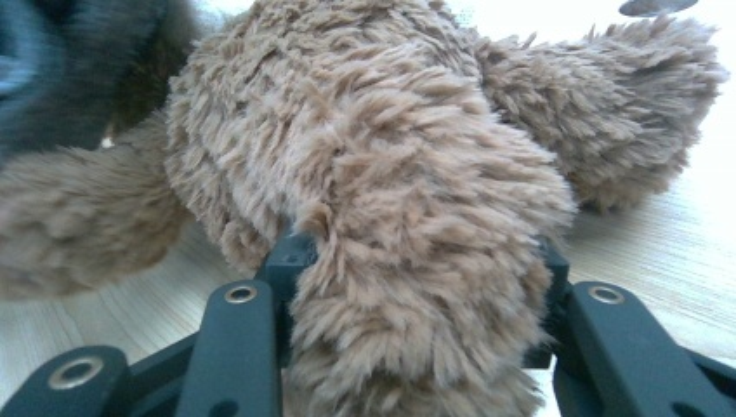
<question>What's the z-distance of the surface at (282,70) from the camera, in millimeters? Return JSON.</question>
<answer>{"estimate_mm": 93}</answer>
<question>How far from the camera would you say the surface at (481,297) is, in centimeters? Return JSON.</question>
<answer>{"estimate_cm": 6.6}</answer>
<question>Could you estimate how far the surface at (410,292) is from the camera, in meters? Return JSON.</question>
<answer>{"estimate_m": 0.067}</answer>
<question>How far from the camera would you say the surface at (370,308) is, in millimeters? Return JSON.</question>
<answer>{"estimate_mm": 66}</answer>
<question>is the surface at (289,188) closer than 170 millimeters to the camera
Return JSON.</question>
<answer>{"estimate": true}</answer>
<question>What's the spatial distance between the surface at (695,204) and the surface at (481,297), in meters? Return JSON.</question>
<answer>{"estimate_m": 0.149}</answer>
